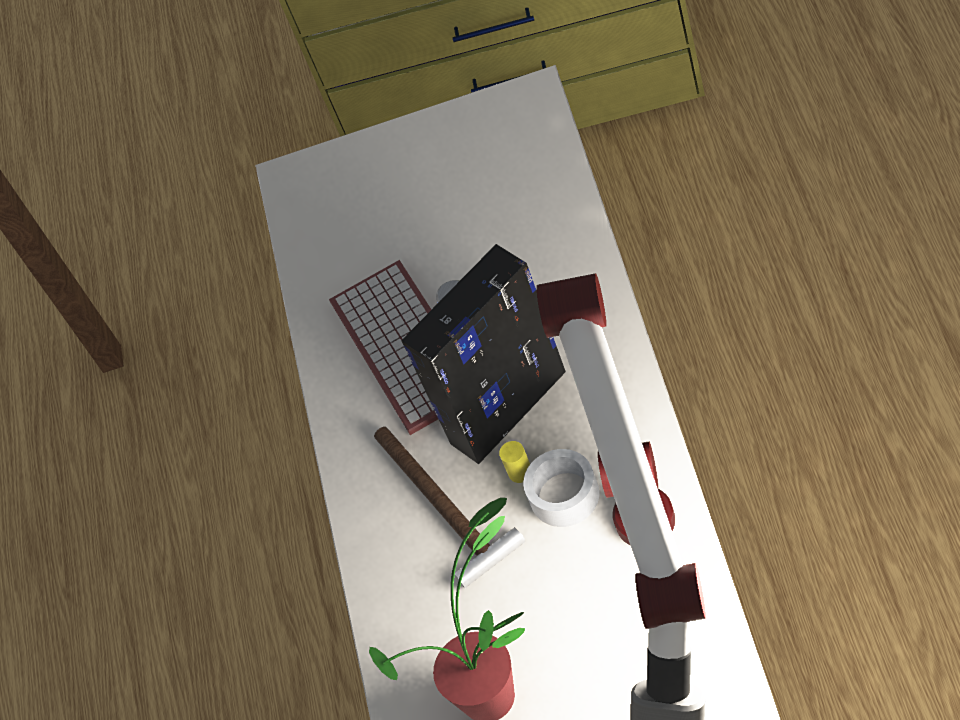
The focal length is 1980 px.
camera depth of the box located at (485, 353) (meters):
2.79
the hammer located at (450, 512) depth from viewpoint (meters):
2.87
the keyboard located at (380, 334) observed depth (meters):
3.09
pixel (471, 577) / the hammer located at (450, 512) distance (meters):
0.11
pixel (471, 577) distance from lens (meters):
2.81
dist the keyboard located at (380, 334) to the box located at (485, 353) (meters):
0.34
